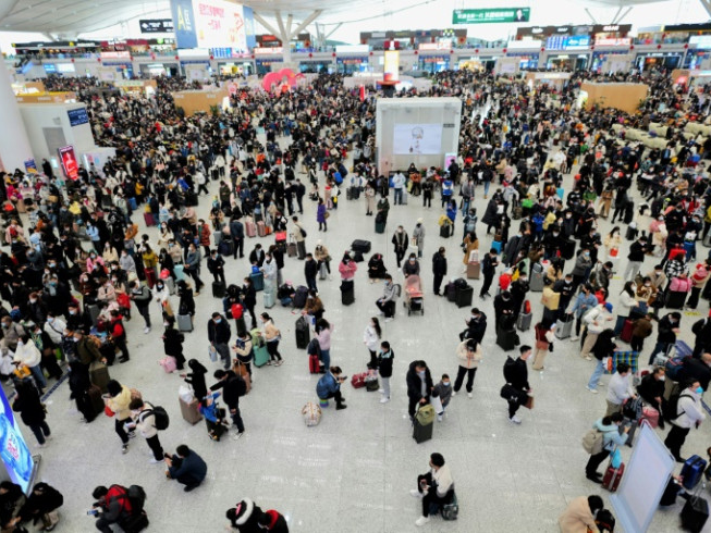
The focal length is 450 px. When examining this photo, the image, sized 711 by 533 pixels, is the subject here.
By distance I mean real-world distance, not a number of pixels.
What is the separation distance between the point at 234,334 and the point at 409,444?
460 cm

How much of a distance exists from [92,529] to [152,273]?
21.5 feet

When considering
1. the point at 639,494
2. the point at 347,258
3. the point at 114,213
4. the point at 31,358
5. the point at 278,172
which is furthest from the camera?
the point at 278,172

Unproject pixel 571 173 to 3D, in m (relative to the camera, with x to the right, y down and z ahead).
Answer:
(10.35, -4.48, 22.21)

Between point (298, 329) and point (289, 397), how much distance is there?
1.52 metres

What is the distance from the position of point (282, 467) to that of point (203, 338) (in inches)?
155

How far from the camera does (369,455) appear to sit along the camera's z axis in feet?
22.0

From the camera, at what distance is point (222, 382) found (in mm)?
6571

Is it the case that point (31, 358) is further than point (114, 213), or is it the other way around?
point (114, 213)

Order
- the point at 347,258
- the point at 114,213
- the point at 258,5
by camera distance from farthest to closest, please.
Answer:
1. the point at 258,5
2. the point at 114,213
3. the point at 347,258

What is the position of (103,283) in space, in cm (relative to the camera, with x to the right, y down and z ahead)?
(-545, 37, 960)

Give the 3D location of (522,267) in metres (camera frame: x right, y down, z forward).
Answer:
(3.94, 0.01, 10.89)

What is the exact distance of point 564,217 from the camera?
41.6ft

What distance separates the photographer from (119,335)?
8.54 m

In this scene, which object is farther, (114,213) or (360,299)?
(114,213)

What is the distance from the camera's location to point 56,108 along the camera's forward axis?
20011 mm

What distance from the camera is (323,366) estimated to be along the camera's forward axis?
8.37 m

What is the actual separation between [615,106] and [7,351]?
39.7m

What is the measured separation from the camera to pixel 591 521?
16.7 feet

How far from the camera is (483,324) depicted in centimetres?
810

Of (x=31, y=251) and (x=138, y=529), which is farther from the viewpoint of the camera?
(x=31, y=251)

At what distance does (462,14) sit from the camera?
4632cm

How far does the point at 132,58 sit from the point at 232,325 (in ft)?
239
